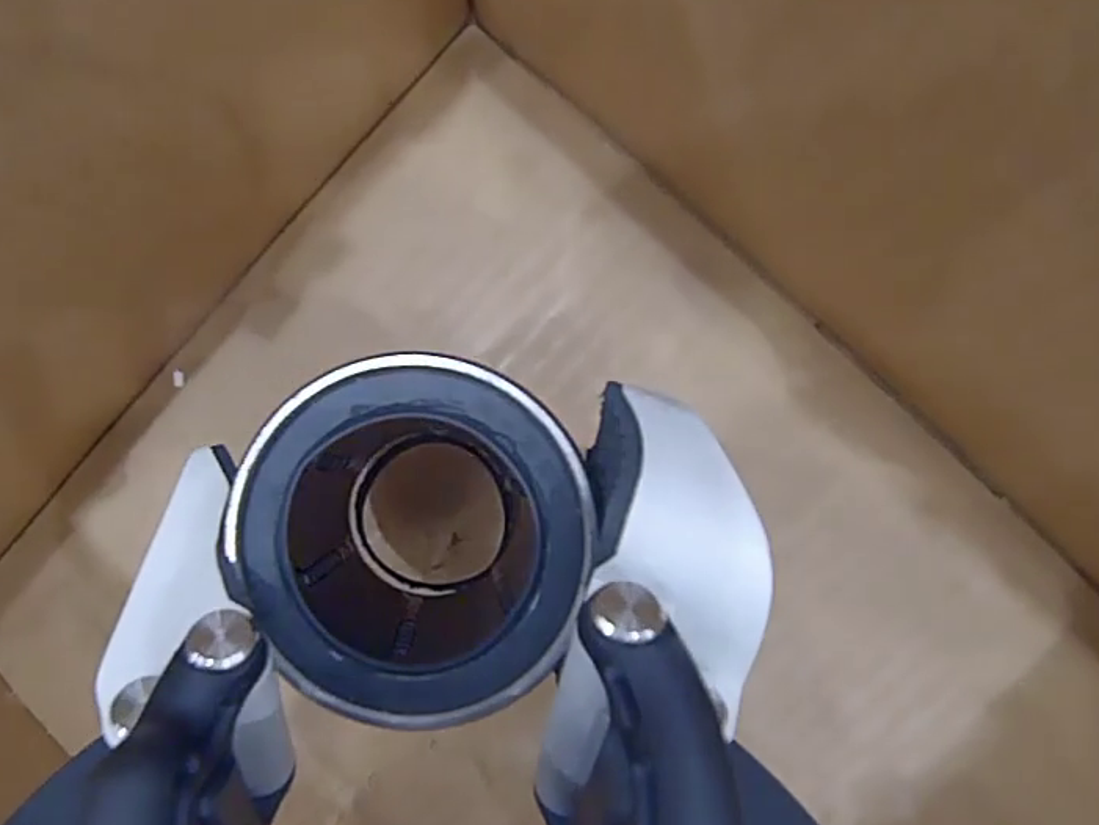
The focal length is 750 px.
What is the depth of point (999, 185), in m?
0.094
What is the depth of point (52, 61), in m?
0.103
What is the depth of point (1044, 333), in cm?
11.0
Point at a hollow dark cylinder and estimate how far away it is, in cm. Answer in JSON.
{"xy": [276, 552], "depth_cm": 10.1}
